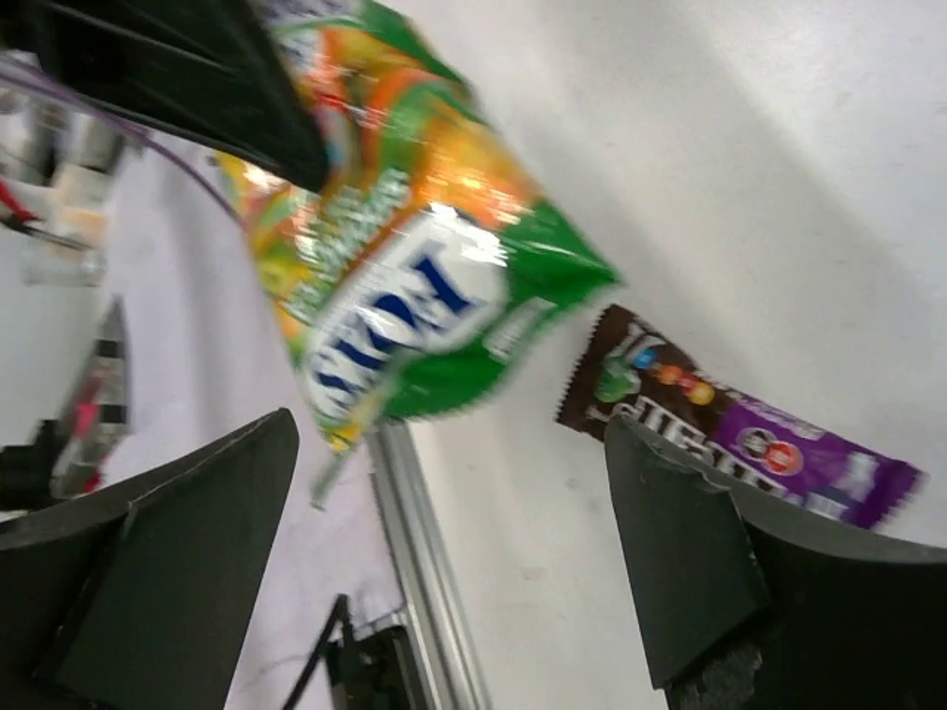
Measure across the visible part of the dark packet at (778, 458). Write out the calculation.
Real span ≈ 13.0 cm
Edges: (580, 359), (888, 513)
Span in pixels = √((888 - 580)² + (513 - 359)²) = 344 px
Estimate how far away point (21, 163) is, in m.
1.220
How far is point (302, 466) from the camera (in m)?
0.462
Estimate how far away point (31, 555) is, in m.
0.061
